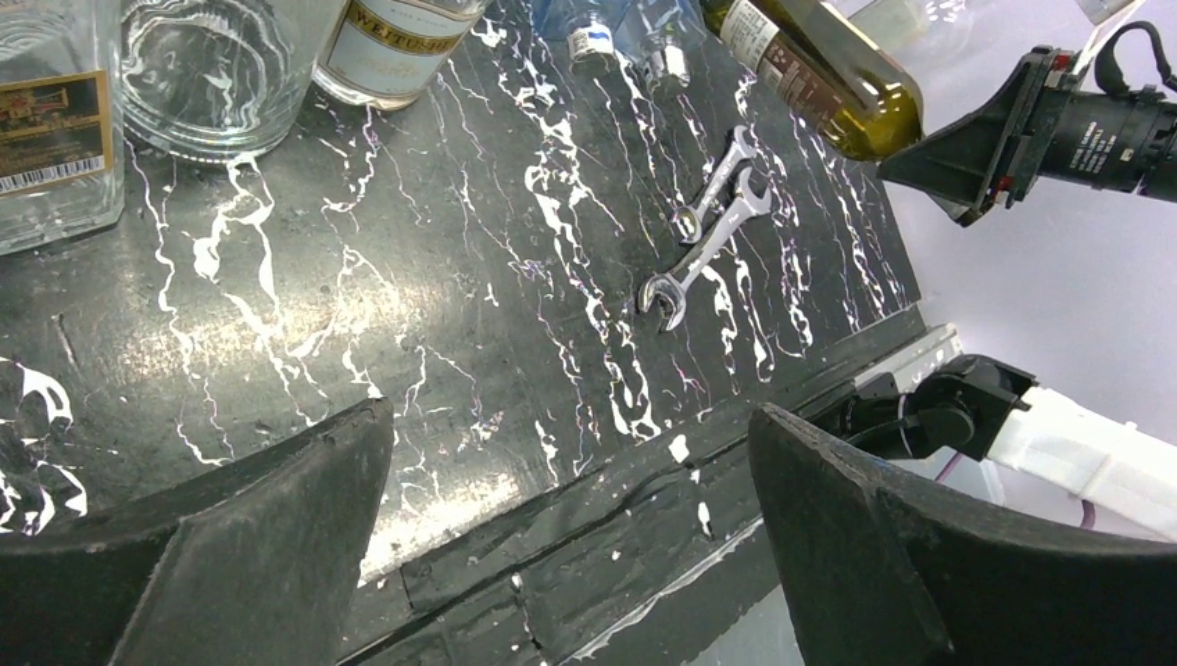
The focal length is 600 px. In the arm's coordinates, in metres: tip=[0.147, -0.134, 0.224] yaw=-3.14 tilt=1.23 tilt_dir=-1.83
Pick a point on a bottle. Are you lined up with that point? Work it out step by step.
Bottle: pixel (58, 33)
Going straight down, the gripper lands at: (332, 456)
Gap right in the image ~ -0.119 m
Gap up in the image ~ 0.094 m
Image right, in the arm's axes = (cos(yaw), sin(yaw)) = (cos(-3.14), sin(-3.14)) = (-1.000, -0.002)
Image up, in the arm's axes = (-sin(yaw), cos(yaw)) = (0.002, -1.000)
Move = gap right * image right + gap up * image up = -0.119 * (-1.000, -0.002) + 0.094 * (0.002, -1.000) = (0.119, -0.094) m
New position = tip + move = (0.147, -0.134) + (0.119, -0.094) = (0.266, -0.228) m
Distance to move = sqrt(0.119**2 + (-0.094)**2) = 0.152 m
Lined up (within 0.02 m)? 0.152 >= 0.02, so no
